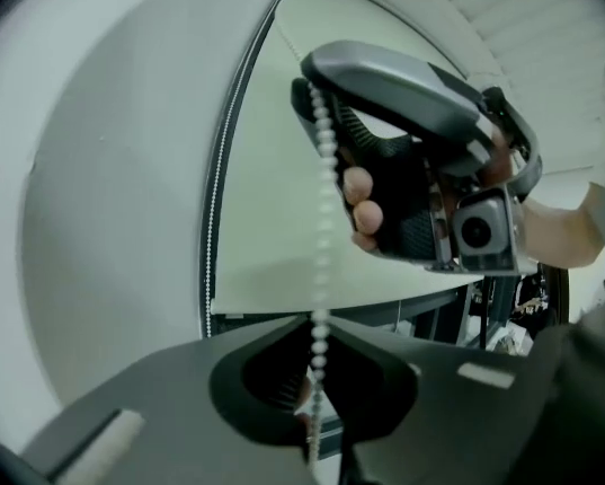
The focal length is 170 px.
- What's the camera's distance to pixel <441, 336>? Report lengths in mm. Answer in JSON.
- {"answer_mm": 538}
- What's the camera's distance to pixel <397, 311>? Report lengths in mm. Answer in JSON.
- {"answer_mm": 369}
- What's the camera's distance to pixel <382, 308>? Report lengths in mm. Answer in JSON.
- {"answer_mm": 350}
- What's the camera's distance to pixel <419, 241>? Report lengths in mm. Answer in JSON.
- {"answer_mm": 107}
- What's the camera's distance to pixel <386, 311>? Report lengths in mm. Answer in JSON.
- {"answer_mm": 356}
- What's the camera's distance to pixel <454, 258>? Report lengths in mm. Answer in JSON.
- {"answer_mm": 108}
